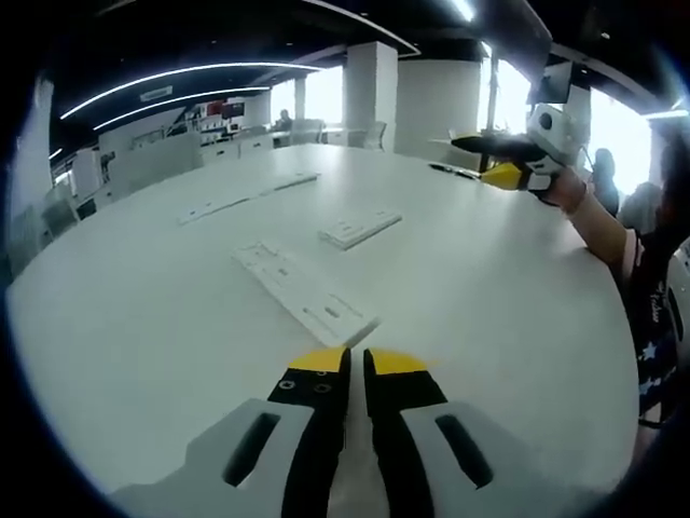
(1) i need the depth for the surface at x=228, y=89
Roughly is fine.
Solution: ~3.8 meters.
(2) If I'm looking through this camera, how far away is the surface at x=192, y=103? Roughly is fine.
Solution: ~3.4 meters.
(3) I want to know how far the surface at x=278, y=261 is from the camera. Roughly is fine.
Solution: ~0.2 meters.
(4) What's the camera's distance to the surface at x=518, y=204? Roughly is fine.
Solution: ~0.4 meters.
